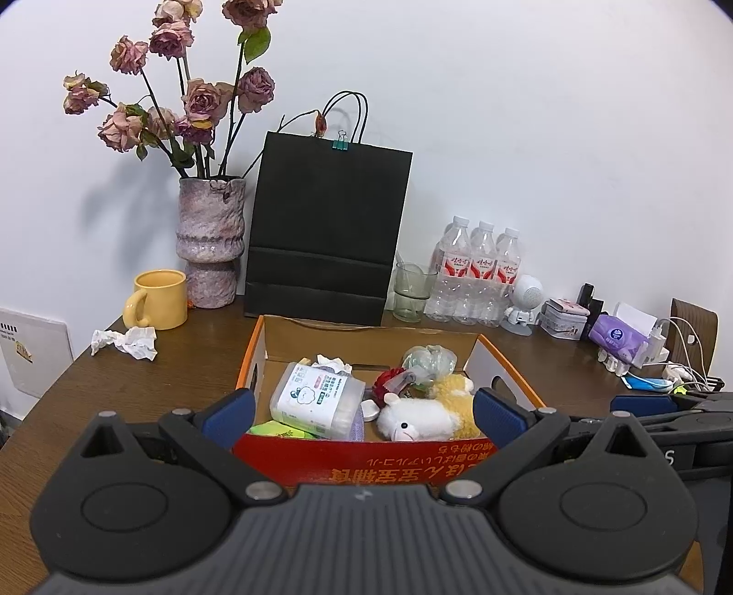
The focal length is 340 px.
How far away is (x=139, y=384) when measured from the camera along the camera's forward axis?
0.36 meters

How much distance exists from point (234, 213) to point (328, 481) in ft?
1.51

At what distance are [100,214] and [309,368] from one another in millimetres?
661

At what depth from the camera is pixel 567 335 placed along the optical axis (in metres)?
0.75

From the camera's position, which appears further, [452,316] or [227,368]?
[452,316]

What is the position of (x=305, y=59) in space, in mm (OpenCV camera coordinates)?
(-114, -482, 531)

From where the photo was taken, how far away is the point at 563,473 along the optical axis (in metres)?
0.06

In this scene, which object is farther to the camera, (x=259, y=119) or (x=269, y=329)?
(x=259, y=119)

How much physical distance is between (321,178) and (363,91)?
22.1 centimetres

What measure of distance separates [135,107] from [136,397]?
0.45 metres

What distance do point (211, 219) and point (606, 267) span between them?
974mm

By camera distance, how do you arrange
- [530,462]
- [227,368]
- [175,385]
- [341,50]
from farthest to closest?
[341,50] > [227,368] > [175,385] > [530,462]

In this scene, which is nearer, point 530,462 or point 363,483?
point 530,462

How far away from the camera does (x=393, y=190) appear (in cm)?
54.9

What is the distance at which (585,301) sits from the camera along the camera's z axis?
2.561ft

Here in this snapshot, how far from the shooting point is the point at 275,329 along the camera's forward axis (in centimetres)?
45.7

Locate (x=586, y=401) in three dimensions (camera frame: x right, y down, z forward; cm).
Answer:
(38.8, 16.6, 49.1)

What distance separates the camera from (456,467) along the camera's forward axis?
0.30 m

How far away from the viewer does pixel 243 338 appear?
0.52 metres

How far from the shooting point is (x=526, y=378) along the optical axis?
1.790 ft

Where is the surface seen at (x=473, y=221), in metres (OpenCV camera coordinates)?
(0.236, -0.185, 0.700)

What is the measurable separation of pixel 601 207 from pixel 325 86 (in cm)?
73.0

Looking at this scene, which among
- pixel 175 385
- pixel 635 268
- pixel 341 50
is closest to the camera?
pixel 175 385
